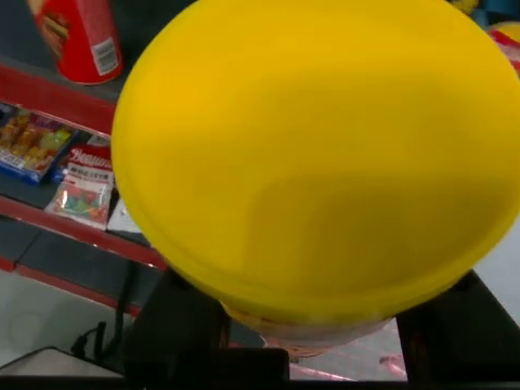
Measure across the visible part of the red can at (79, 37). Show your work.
True span ≈ 5.5 cm
Opposite edges: (49, 45), (114, 29)
Span in the image = sqrt((114 - 49)^2 + (45 - 29)^2) = 67 px
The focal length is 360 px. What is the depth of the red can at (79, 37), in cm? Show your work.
Depth = focal length * true span / span in the image = 360 * 5.5 / 67 = 29.6 cm
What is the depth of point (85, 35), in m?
0.299
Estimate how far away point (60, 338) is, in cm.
103.1
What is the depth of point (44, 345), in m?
1.021
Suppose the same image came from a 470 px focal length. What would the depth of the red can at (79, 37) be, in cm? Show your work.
Depth = focal length * true span / span in the image = 470 * 5.5 / 67 = 38.6 cm
